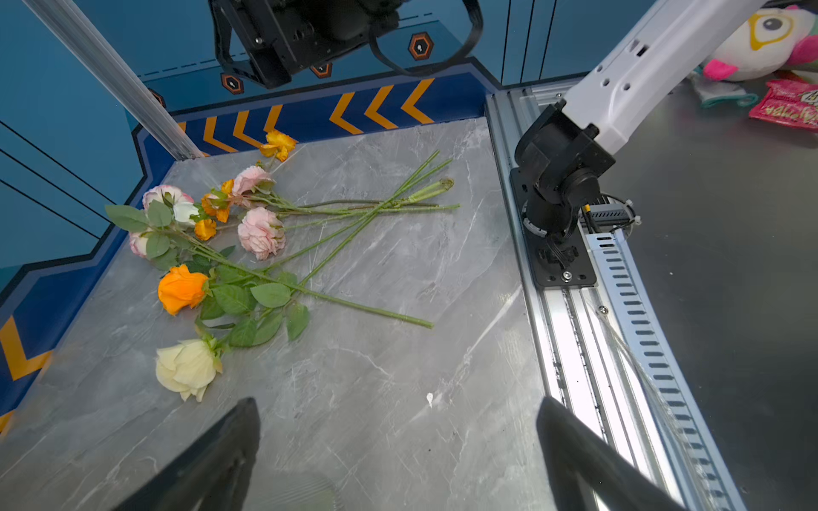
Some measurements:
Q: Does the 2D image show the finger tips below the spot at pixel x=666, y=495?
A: No
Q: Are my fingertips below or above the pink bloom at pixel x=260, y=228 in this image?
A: Below
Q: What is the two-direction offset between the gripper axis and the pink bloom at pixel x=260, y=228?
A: Left by 20.8 centimeters, down by 8.2 centimeters
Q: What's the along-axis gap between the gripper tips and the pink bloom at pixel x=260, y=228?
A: 35.0 centimeters
